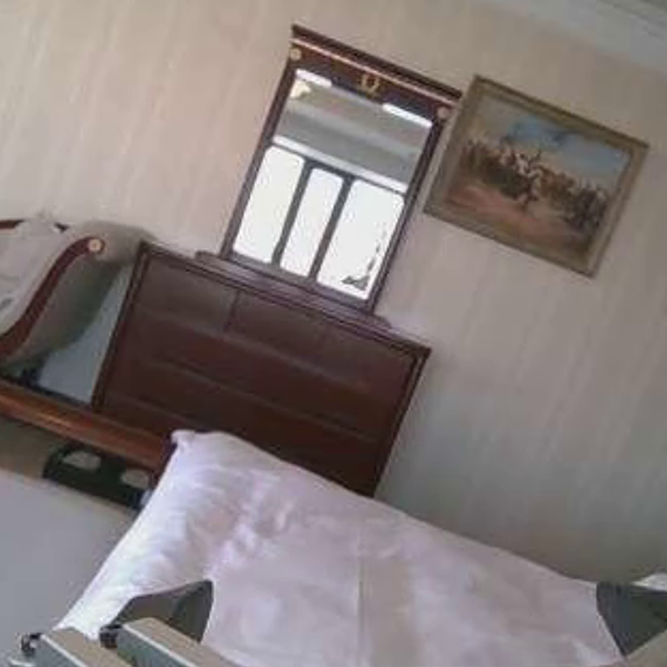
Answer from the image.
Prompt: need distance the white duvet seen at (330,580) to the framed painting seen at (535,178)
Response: roughly 2.79 m

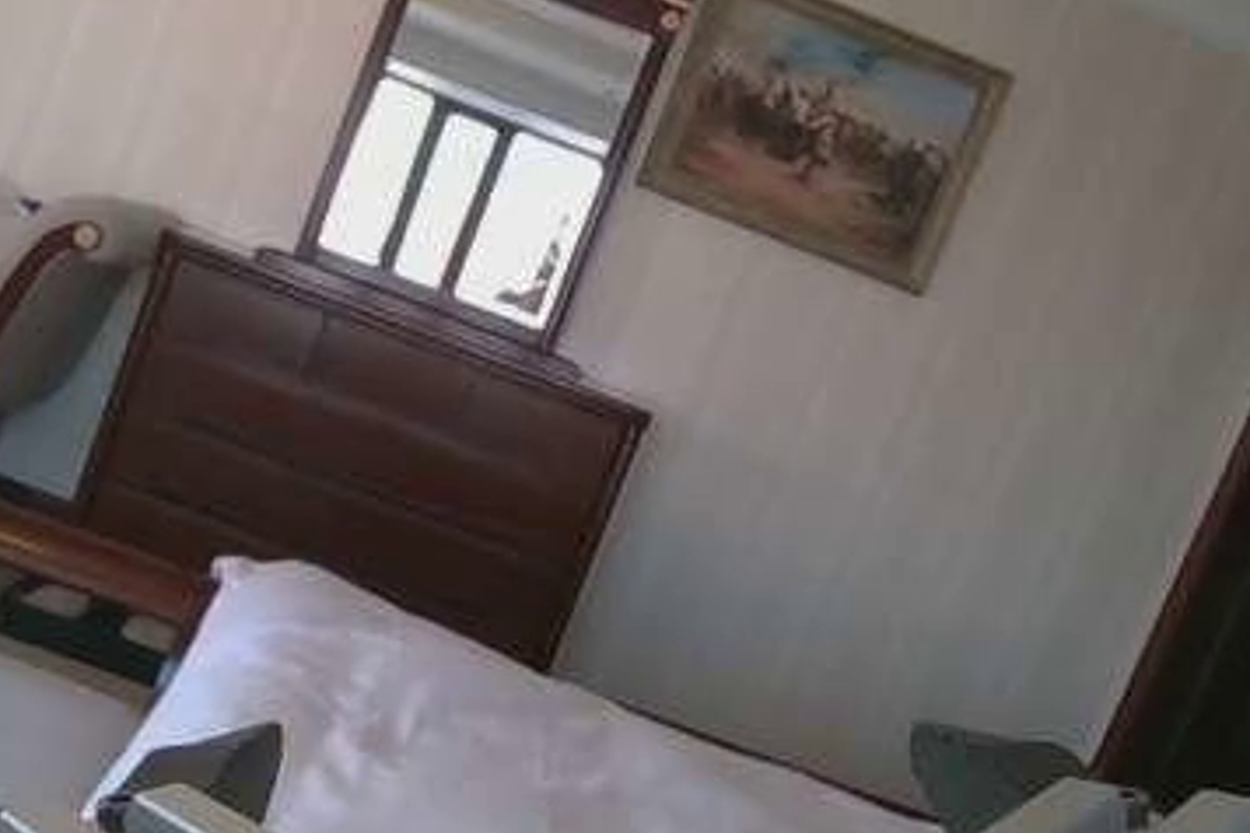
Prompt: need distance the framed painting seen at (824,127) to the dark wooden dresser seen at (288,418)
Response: roughly 1.56 m

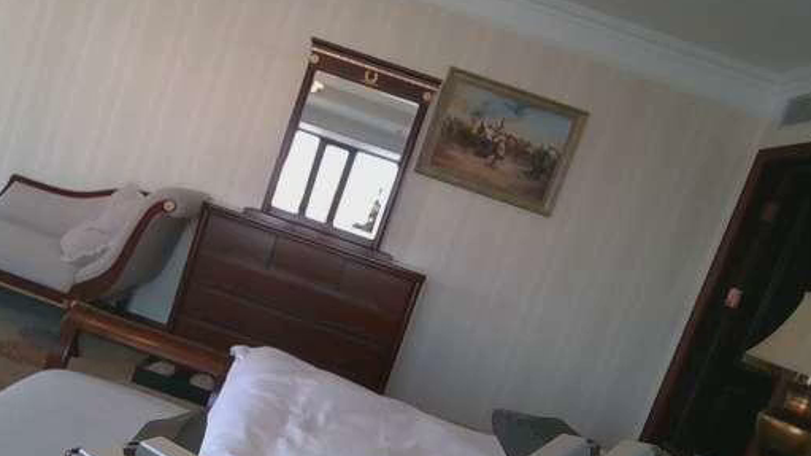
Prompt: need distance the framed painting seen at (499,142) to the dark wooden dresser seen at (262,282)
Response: roughly 1.54 m

